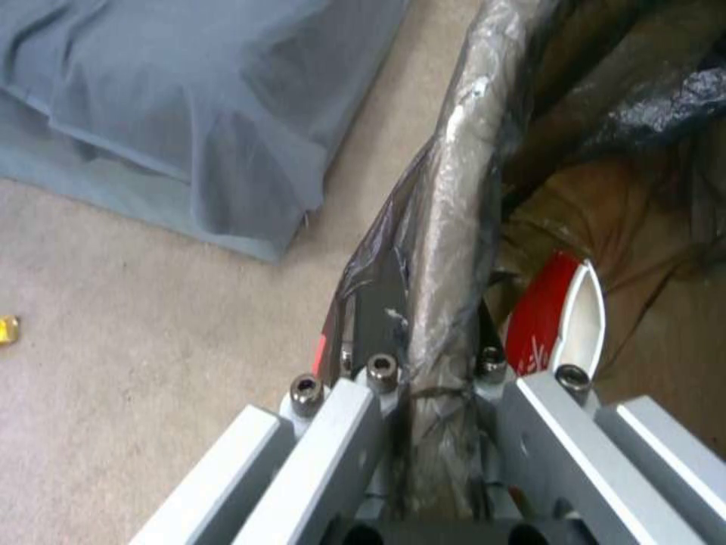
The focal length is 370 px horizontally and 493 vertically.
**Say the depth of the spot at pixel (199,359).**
Estimated at 56.4 centimeters.

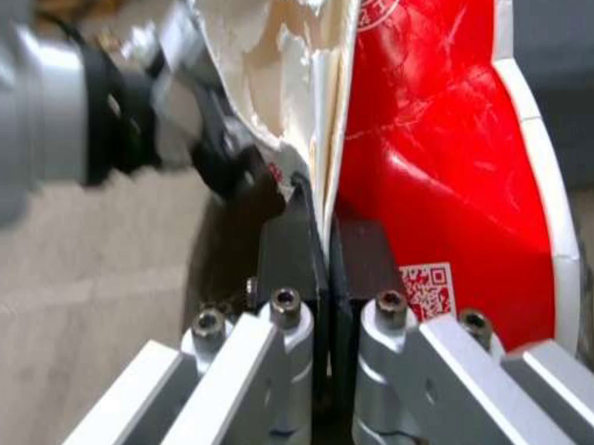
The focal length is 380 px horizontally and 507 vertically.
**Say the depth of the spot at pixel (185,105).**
Estimated at 24.4 centimeters.

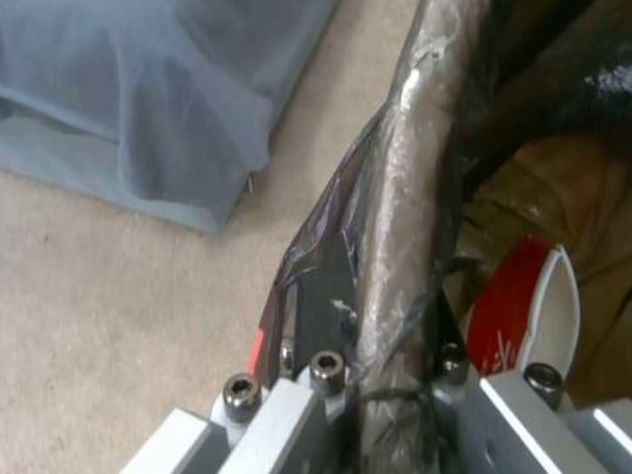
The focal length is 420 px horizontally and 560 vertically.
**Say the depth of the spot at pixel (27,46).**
Estimated at 41.3 centimeters.

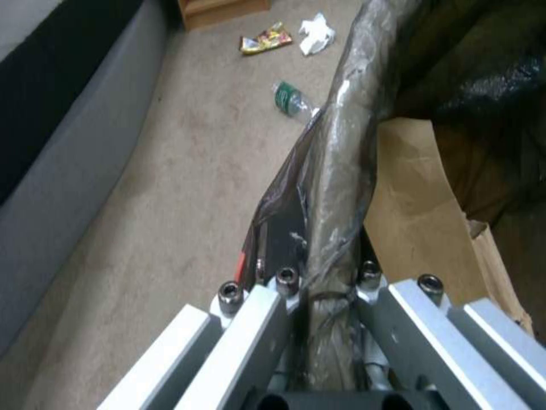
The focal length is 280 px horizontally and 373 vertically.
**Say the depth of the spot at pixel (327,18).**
Estimated at 108.0 centimeters.

